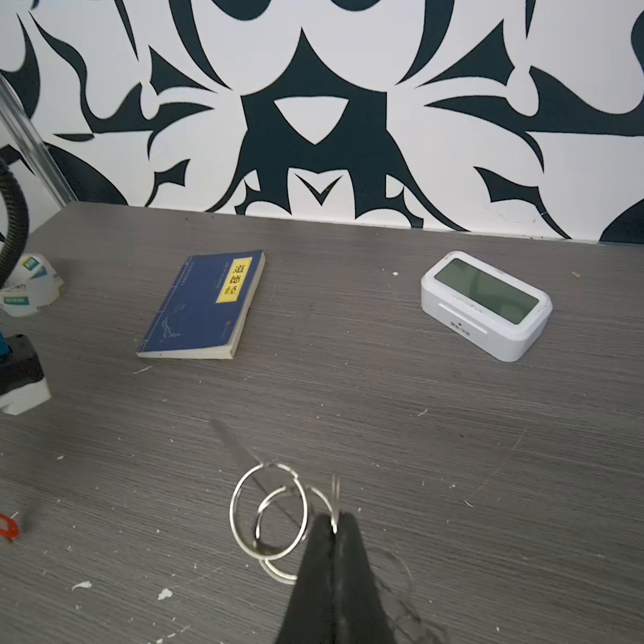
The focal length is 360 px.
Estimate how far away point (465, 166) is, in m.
0.538
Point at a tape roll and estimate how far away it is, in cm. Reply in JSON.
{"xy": [33, 287], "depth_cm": 52.9}
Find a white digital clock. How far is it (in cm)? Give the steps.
Location: (484, 302)
Opposite edges: (427, 272), (538, 335)
Span in the image = √((538 - 427)² + (335 - 272)²) = 128 px
Actual span ≈ 13.9 cm
Distance from the camera = focal length · actual span / span in the image = 360 · 13.9 / 128 = 39.1 cm
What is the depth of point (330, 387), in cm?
40.9
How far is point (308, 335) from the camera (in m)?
0.463
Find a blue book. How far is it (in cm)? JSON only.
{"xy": [202, 316], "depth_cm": 48.2}
